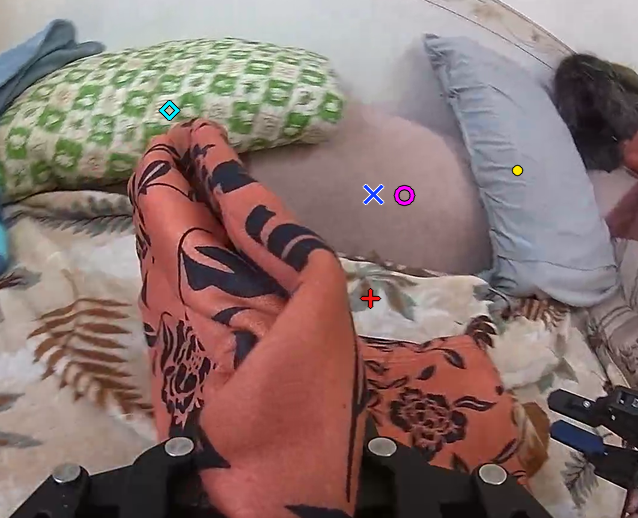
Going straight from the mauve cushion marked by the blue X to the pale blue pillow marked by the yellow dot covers 26.1 centimetres.
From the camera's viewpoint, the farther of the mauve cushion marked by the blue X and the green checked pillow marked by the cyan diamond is the mauve cushion.
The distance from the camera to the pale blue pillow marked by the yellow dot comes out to 55.5 centimetres.
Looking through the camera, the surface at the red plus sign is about 47.4 centimetres away.
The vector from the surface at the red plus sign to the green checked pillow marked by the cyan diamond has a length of 36.0 centimetres.
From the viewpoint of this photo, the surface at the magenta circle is 60.9 centimetres away.
